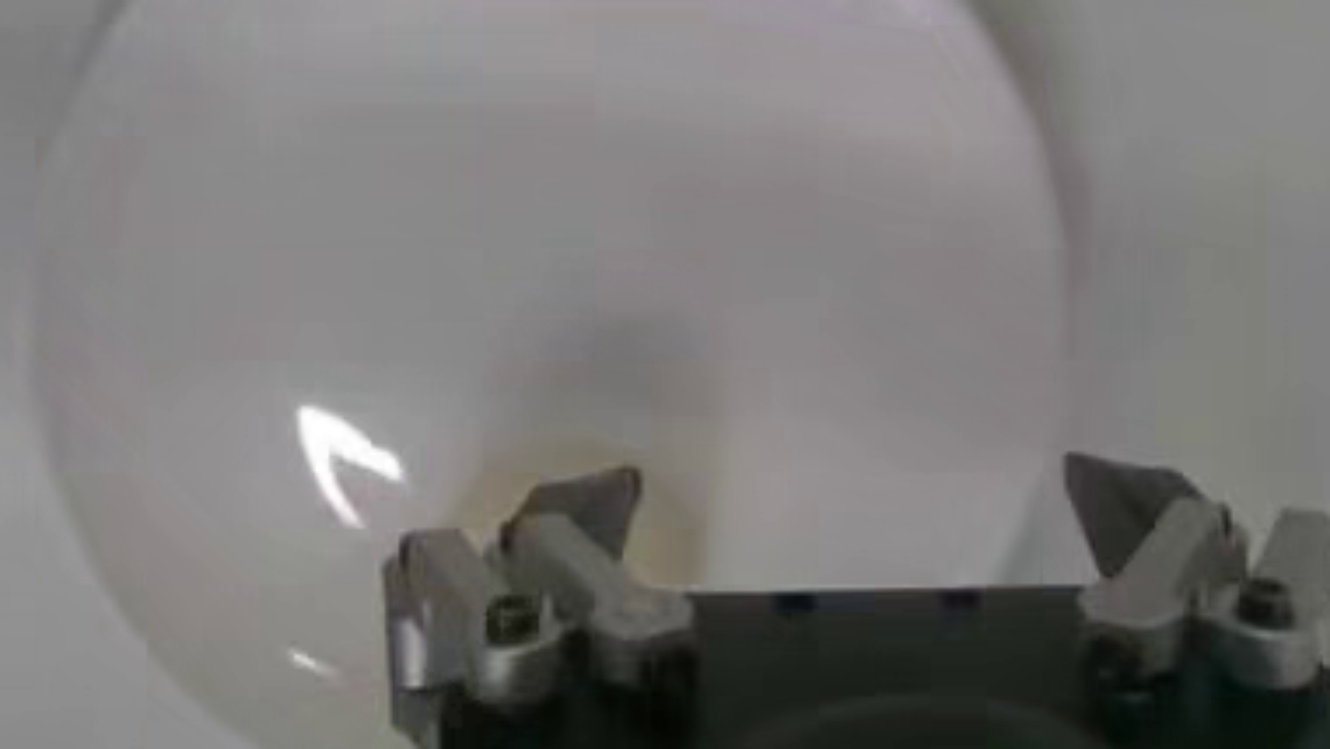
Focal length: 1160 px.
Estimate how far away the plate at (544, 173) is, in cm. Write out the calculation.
Actual span ≈ 31.0 cm
Edge pixels: (54, 459), (1001, 74)
Span in the image = √((1001 - 54)² + (459 - 74)²) = 1022 px
Distance = focal length · actual span / span in the image = 1160 · 31.0 / 1022 = 35.2 cm
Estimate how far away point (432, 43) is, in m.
0.364
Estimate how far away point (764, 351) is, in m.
0.385
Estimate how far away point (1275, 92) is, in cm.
42.5
